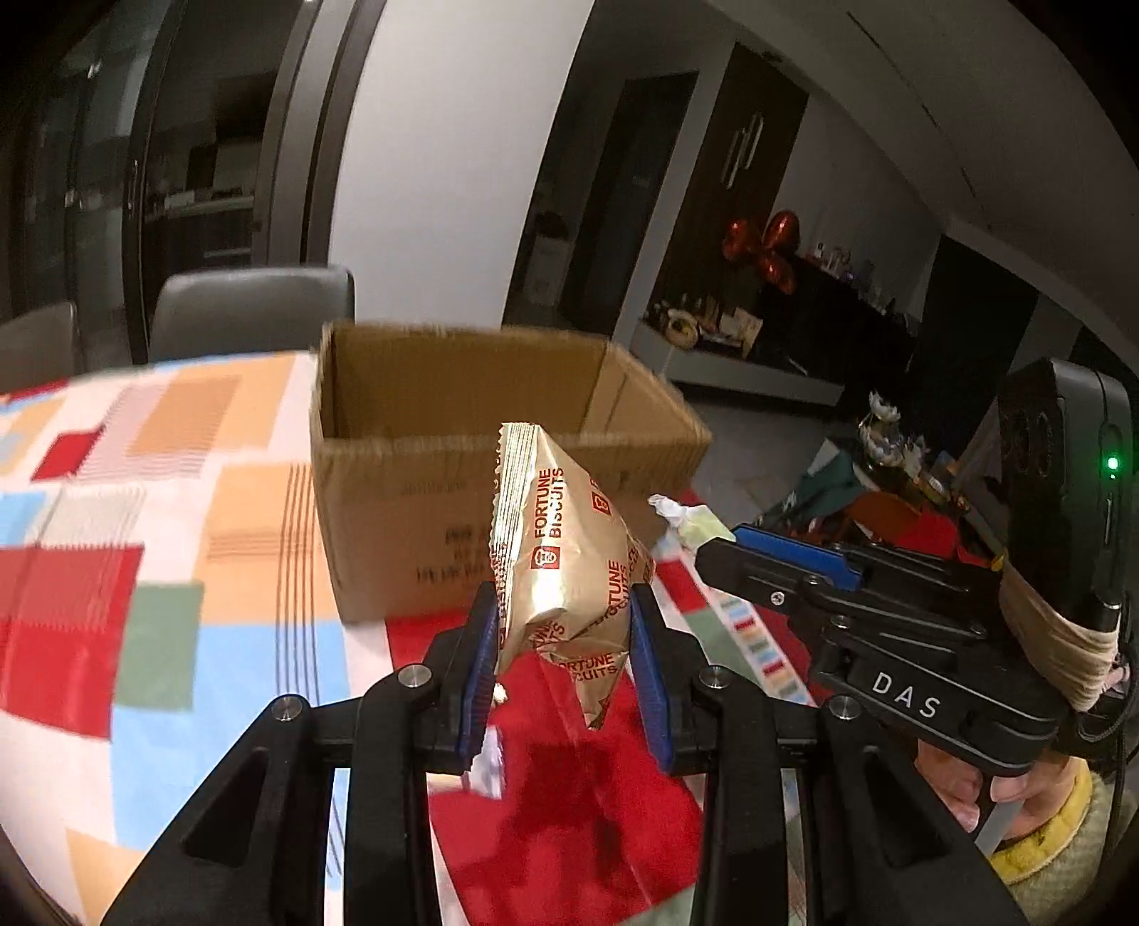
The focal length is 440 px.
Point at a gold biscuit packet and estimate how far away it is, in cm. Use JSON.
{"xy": [567, 558], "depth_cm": 10.3}
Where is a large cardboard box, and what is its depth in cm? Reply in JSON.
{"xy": [409, 407], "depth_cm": 32.7}
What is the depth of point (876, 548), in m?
0.153
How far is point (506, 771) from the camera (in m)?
0.214
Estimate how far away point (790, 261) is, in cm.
228.4
